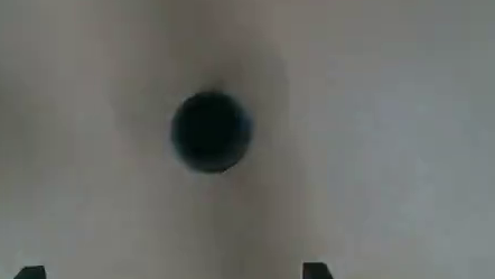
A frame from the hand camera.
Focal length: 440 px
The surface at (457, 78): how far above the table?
It's 0.0 centimeters up.
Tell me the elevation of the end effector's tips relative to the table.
The drop is 41.7 centimeters.
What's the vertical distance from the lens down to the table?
It's 57.0 centimeters up.
